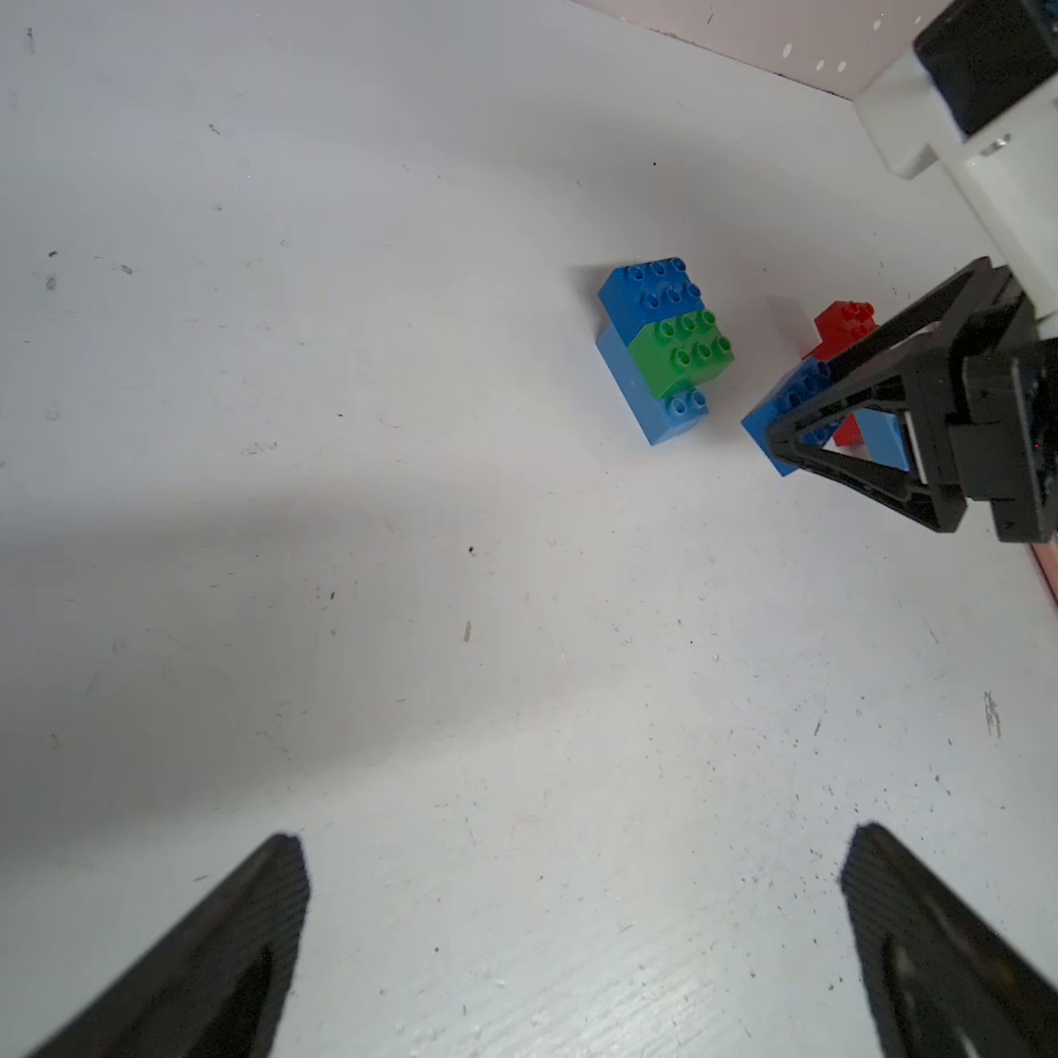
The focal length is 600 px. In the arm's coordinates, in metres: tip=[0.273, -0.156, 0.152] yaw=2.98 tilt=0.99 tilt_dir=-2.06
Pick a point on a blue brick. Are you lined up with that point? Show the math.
Blue brick: pixel (646, 292)
Where the gripper would land if it went straight down: (398, 834)
Offset right in the picture: about 0.090 m
Offset up in the picture: about 0.233 m
Picture right, in the arm's axes = (cos(yaw), sin(yaw)) = (cos(2.98), sin(2.98)) = (-0.987, 0.161)
Picture up, in the arm's axes = (-sin(yaw), cos(yaw)) = (-0.161, -0.987)
Move = offset right * picture right + offset up * picture up = 0.090 * (-0.987, 0.161) + 0.233 * (-0.161, -0.987) = (-0.126, -0.215) m
Target = tip + move = (0.273, -0.156) + (-0.126, -0.215) = (0.147, -0.371) m
Distance to move = sqrt((-0.126)^2 + (-0.215)^2) = 0.249 m
Lined up (within 0.02 m)? 0.249 >= 0.02, so no
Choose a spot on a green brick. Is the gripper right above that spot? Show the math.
Green brick: pixel (681, 350)
Where the gripper would land if it went straight down: (398, 834)
Offset right in the picture: about 0.107 m
Offset up in the picture: about 0.202 m
Picture right, in the arm's axes = (cos(yaw), sin(yaw)) = (cos(2.98), sin(2.98)) = (-0.987, 0.161)
Picture up, in the arm's axes = (-sin(yaw), cos(yaw)) = (-0.161, -0.987)
Move = offset right * picture right + offset up * picture up = 0.107 * (-0.987, 0.161) + 0.202 * (-0.161, -0.987) = (-0.138, -0.182) m
Target = tip + move = (0.273, -0.156) + (-0.138, -0.182) = (0.135, -0.338) m
Distance to move = sqrt((-0.138)^2 + (-0.182)^2) = 0.228 m
Lined up (within 0.02 m)? 0.228 >= 0.02, so no
